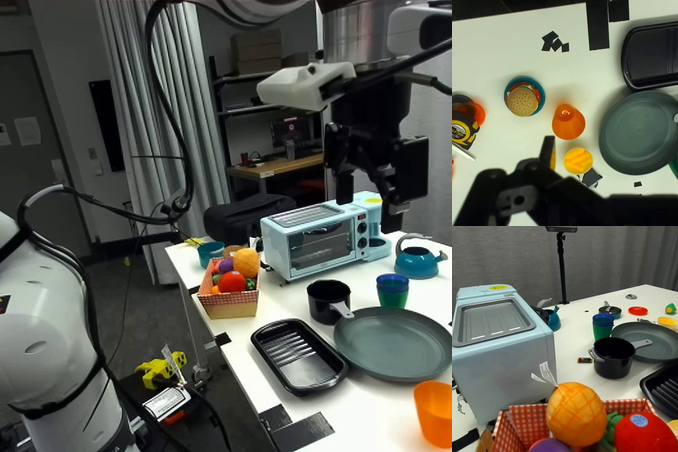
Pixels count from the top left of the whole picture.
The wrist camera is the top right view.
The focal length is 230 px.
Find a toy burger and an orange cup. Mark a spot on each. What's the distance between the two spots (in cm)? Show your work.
Toy burger: at (523, 100), depth ≈ 51.5 cm
Orange cup: at (569, 122), depth ≈ 57.5 cm
Offset in the image plane ≈ 11.4 cm
Depth offset = 57.5 − 51.5 = 6.0 cm
Distance = √(offset in the image plane² + depth offset²) = √(11.4² + 6.0²) = 12.9 cm
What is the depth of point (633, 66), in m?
0.571
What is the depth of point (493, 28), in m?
0.509
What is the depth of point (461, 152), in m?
0.596
